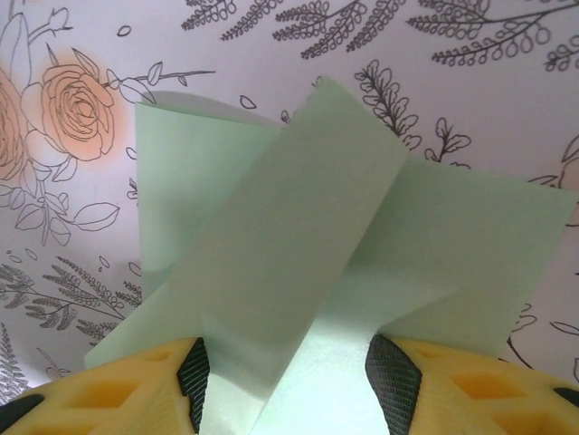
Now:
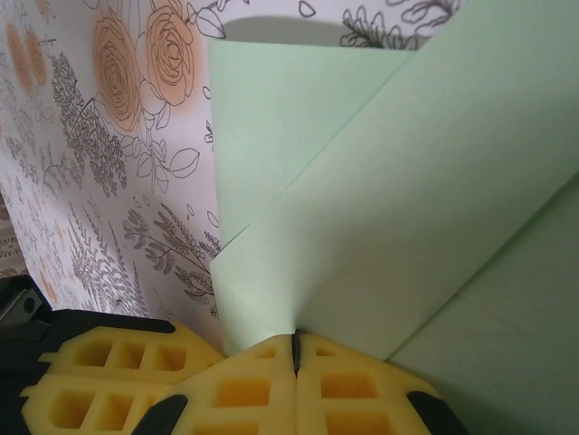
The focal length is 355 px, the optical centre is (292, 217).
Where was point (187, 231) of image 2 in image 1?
[98, 283]
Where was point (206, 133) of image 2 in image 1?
[130, 190]
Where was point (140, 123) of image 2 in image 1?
[26, 173]
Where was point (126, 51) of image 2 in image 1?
[4, 96]
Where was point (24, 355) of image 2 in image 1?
out of view
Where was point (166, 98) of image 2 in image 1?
[72, 152]
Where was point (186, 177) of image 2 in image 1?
[99, 230]
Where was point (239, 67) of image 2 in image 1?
[176, 137]
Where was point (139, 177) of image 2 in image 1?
[21, 229]
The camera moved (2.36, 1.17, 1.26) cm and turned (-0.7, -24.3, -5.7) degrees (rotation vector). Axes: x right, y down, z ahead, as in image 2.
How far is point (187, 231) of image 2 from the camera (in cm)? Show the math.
Same point in image 1: (98, 283)
Lens distortion: small
Without the rotation = (98, 283) rotated by (0.7, 24.3, 5.7) degrees = (260, 260)
Parallax in x = 260 - 187 = 73 px
Pixels from centre = 260 - 292 = -32 px
Depth = (focal length * move right - pixels from centre * move ahead) / parallax = (355 * 2.36 - (-32) * 1.26) / 73 = (837.8 - (-40.32)) / 73 = 878.12 / 73 = 12.0 cm
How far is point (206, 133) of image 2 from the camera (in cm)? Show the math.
Same point in image 1: (130, 190)
Lens distortion: small
Without the rotation = (130, 190) rotated by (0.7, 24.3, 5.7) degrees = (294, 181)
Parallax in x = 294 - 206 = 88 px
Pixels from centre = 294 - 292 = 2 px
Depth = (focal length * move right - pixels from centre * move ahead) / parallax = (355 * 2.36 - 2 * 1.26) / 88 = (837.8 - 2.52) / 88 = 835.28 / 88 = 9.5 cm
